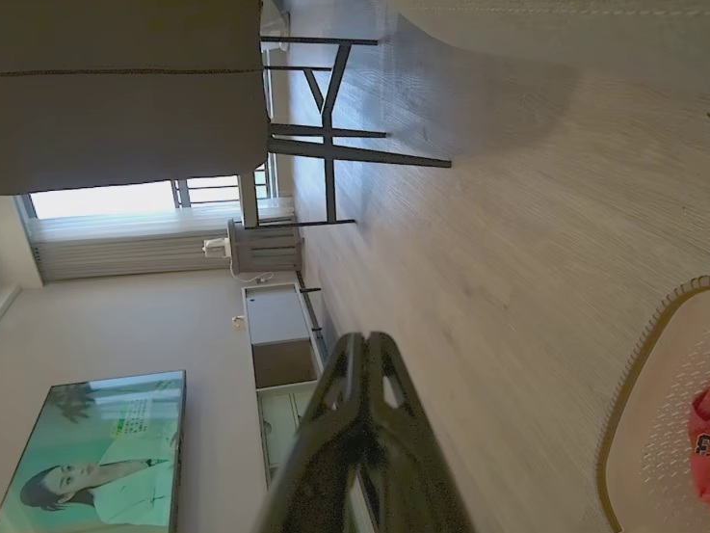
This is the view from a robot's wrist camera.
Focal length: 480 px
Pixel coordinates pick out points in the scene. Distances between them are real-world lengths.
What's the straight distance from the spot at pixel column 238, row 384 over to the spot at pixel column 507, row 393? Tell me briefly. ~2.19 m
Can you tell me which is farther away, the spot at pixel column 130, row 360 or the spot at pixel column 201, row 197? Answer in a sentence. The farther one is the spot at pixel column 201, row 197.
what is the distance from camera to the spot at pixel column 238, row 384 minus the distance to the spot at pixel column 507, row 393
Tell me briefly. 1.90 m.
